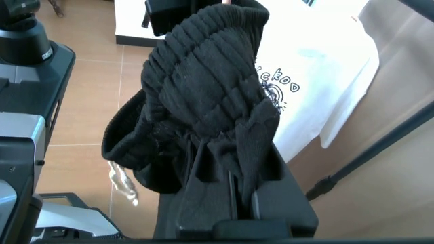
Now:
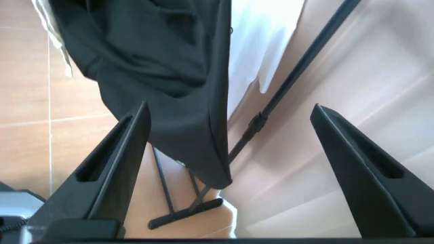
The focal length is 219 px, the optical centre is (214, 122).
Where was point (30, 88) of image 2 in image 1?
[104, 113]
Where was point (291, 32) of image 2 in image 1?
[361, 97]
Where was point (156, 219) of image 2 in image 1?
out of view
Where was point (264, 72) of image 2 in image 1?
[328, 128]
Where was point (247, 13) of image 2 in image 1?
[316, 75]
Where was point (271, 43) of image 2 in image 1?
[338, 104]
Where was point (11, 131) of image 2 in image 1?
[86, 151]
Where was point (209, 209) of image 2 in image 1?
out of view
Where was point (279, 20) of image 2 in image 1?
[348, 84]
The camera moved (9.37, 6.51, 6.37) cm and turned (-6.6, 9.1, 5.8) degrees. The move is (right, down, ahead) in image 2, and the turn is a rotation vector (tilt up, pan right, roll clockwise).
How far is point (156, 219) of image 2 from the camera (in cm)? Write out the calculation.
In image 1: out of view, so can't triangulate
Depth by eye ≈ 107.8 cm
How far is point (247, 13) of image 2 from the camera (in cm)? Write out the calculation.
In image 1: (316, 75)
Lens distortion: small
Without the rotation = (316, 75) rotated by (6.6, -9.1, -5.8) degrees = (273, 43)
Disparity in y = 43 - 13 = 30 px
Pixels from centre = 43 - 122 = -79 px
Depth = (focal length × move down - pixels from centre × move ahead) / disparity = (219 × 6.51 - (-79) × 6.37) / 30 = (1425.69 - (-503.23)) / 30 = 1928.92 / 30 = 64.3 cm
